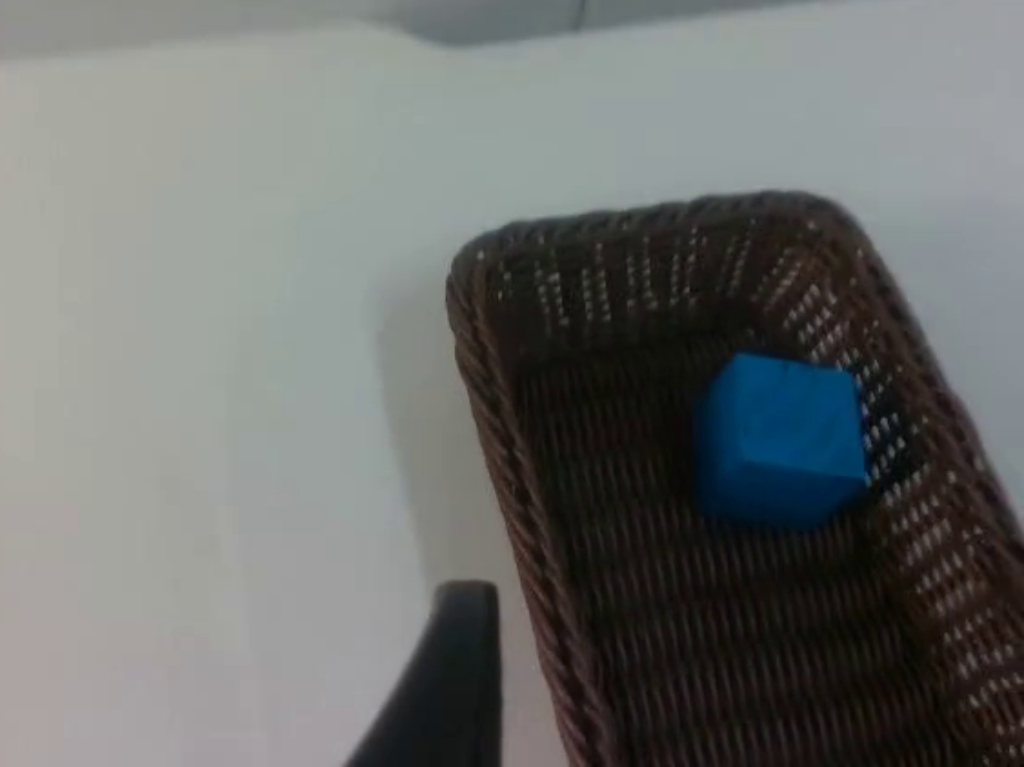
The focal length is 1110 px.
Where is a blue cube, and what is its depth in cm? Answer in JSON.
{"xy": [779, 437], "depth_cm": 43.2}
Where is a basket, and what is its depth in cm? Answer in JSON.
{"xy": [488, 369], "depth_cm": 43.4}
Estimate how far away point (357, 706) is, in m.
0.429
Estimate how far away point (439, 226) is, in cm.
55.5
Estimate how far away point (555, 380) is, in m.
0.503
